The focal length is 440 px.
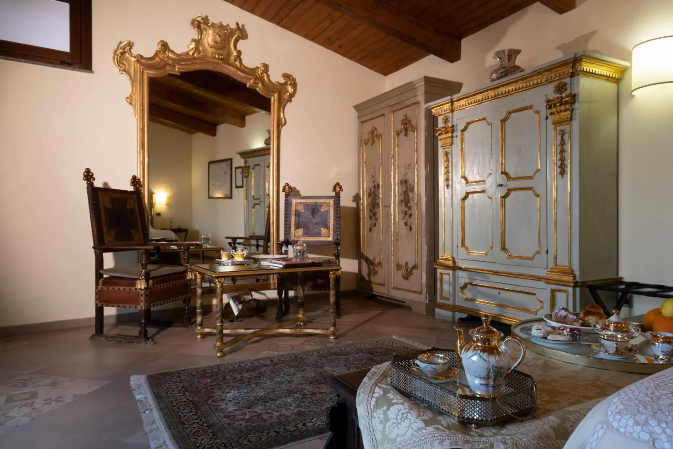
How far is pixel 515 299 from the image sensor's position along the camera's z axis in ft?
11.2

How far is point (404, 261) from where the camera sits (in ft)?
15.0

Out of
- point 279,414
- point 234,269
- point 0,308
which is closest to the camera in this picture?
point 279,414

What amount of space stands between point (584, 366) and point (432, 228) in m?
3.07

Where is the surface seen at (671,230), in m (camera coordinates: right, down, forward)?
(2.20, 0.04, 2.87)

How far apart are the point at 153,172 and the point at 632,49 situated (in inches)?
159

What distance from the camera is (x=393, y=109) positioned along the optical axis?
4.75 meters

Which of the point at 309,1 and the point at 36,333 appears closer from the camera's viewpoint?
the point at 36,333

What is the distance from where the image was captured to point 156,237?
4.08 metres

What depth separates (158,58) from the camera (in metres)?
4.16

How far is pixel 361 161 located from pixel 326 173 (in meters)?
0.45

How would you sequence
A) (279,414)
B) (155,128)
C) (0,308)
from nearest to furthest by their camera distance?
(279,414)
(0,308)
(155,128)

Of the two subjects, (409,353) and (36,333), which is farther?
(36,333)

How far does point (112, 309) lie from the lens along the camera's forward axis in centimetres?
394

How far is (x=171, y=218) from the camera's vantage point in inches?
167

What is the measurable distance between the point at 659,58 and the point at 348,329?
9.54 feet

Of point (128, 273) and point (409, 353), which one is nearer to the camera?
point (409, 353)

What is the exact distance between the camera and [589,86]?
3.02 meters

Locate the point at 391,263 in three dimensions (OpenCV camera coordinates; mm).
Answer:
(599, 427, 4793)

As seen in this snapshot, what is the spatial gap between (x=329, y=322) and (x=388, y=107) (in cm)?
243

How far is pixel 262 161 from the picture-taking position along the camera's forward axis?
15.6 ft

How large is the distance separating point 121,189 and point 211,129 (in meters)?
1.08

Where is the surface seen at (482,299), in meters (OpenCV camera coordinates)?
(1.23, 0.63, 3.70)
